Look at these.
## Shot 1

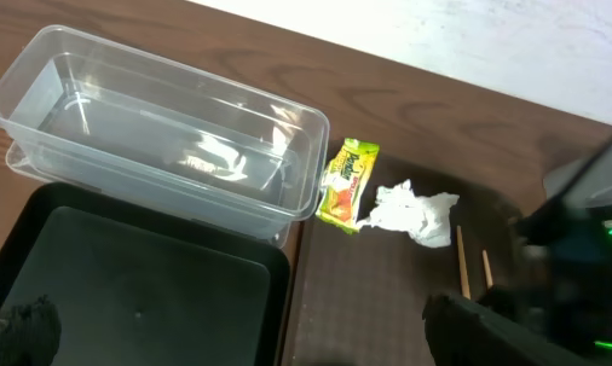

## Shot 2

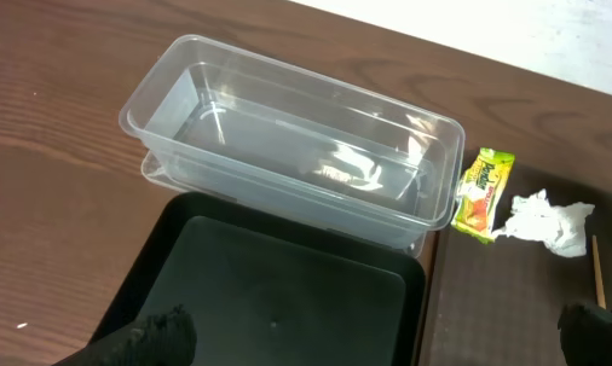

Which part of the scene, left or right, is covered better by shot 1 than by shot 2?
right

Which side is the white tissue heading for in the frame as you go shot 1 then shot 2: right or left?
right

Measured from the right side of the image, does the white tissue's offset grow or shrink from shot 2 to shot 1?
grow

